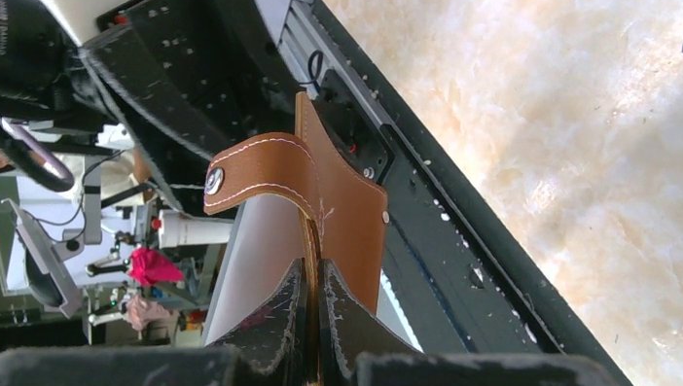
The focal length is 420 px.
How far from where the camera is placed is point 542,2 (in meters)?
0.320

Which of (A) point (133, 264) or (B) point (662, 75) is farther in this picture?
(A) point (133, 264)

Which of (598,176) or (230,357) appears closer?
(230,357)

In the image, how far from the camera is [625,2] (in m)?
0.270

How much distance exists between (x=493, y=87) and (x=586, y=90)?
79 millimetres

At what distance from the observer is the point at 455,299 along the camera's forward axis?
38.6 cm

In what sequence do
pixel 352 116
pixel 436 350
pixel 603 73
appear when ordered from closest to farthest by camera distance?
pixel 603 73, pixel 436 350, pixel 352 116

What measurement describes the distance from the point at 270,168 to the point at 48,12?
0.616 feet

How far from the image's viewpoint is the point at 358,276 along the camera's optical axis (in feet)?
0.569

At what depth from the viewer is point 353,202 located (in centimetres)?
18.7

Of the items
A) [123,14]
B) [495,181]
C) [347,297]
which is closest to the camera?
[347,297]

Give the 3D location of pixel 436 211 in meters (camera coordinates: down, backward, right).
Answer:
(0.018, -0.411, 0.092)

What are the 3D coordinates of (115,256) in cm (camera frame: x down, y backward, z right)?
(44.7, -289.7, -160.2)

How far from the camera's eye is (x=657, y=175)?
25.2 cm

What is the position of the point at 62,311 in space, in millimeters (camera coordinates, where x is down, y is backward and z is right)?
(178, -605, -418)

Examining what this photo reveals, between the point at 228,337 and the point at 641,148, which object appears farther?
the point at 641,148

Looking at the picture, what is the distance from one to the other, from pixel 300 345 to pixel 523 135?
1.001ft

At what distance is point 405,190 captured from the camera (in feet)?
1.483

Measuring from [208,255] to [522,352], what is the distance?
11.336ft

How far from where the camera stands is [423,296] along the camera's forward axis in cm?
41.8

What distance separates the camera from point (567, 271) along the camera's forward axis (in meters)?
0.298

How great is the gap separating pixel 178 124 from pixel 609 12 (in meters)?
0.276

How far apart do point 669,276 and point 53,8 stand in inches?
13.38
